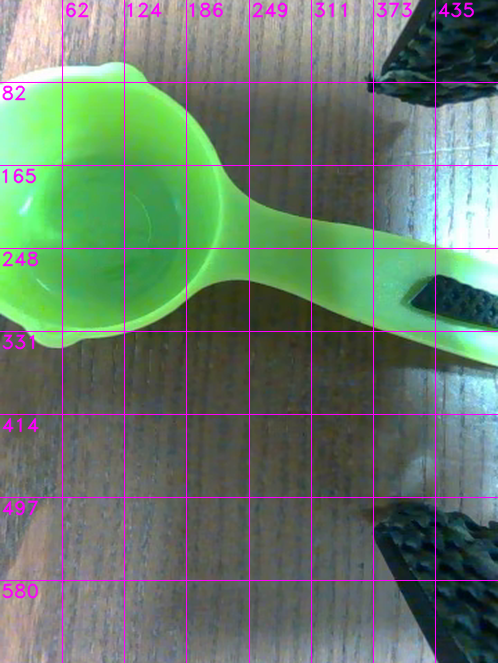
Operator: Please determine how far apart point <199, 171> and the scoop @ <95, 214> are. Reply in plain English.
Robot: It's about 2.7 centimeters.
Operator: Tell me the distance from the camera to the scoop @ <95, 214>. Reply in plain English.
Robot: It's roughly 9.4 centimeters from the lens.
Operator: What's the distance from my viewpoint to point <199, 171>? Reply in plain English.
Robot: Looks like 8.0 centimeters.
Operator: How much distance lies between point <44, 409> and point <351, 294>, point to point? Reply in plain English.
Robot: 6.6 centimeters
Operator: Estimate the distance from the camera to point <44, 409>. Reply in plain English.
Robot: It's about 9.4 centimeters away.
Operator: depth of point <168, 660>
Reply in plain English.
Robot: About 9.4 centimeters.
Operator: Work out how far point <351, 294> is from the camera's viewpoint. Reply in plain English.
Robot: Maybe 8.4 centimeters.
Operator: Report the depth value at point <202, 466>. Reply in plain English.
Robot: Depth: 9.6 centimeters.
